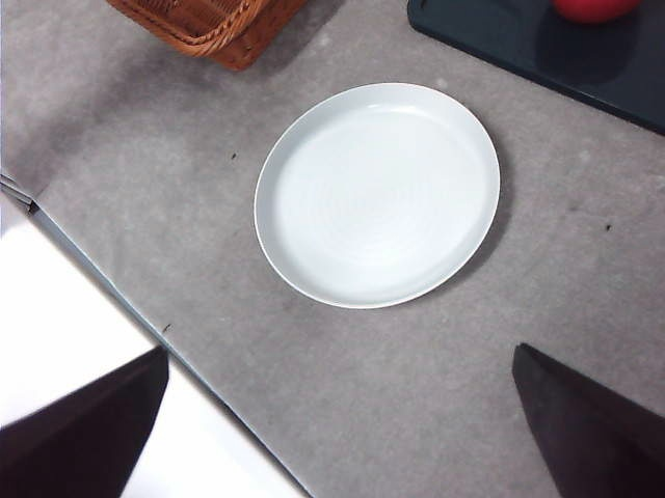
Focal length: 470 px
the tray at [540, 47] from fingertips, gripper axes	right: 0.155 m, up: 0.085 m and forward: 0.294 m
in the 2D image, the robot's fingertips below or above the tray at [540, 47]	below
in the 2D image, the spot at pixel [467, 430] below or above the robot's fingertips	below
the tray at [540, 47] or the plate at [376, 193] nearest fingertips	plate
